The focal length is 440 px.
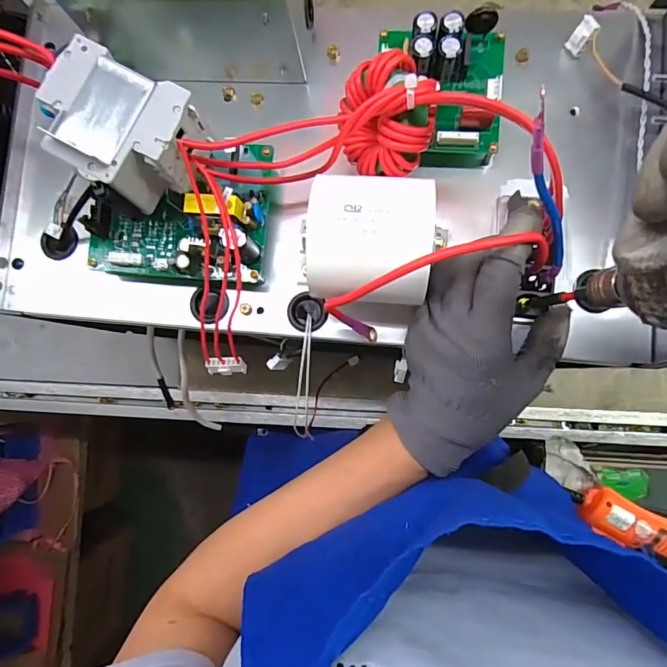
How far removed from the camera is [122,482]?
1.263 meters

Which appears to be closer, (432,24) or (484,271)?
(484,271)

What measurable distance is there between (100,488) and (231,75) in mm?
1215

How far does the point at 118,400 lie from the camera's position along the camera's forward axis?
0.615 m

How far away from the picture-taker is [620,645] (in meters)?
0.189

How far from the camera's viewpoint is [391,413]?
0.991ft

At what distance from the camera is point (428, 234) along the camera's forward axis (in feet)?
0.796

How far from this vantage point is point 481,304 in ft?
0.800

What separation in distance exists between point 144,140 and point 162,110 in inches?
0.76

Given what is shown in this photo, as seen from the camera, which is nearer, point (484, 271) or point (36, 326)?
point (484, 271)

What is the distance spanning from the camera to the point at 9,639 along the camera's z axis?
0.903 meters

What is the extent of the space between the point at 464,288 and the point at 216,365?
191 millimetres

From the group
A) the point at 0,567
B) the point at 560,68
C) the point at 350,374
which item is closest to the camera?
the point at 560,68

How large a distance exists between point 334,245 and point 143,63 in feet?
0.804

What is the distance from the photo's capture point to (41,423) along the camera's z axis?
34.12 inches

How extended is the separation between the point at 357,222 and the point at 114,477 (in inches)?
50.09

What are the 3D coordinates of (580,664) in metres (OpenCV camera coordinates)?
(0.101, 0.135, 0.180)

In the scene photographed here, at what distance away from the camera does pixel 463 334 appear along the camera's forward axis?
0.248 meters

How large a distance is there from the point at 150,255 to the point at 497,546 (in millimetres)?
306

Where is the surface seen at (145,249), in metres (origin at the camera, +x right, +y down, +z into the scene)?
(-0.135, -0.061, 0.319)

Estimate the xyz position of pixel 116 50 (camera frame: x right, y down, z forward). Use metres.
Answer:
(-0.165, -0.215, 0.336)

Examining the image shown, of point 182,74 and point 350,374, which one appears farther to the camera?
point 350,374

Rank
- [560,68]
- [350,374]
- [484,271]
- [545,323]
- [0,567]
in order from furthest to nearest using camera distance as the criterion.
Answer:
[0,567]
[350,374]
[560,68]
[545,323]
[484,271]
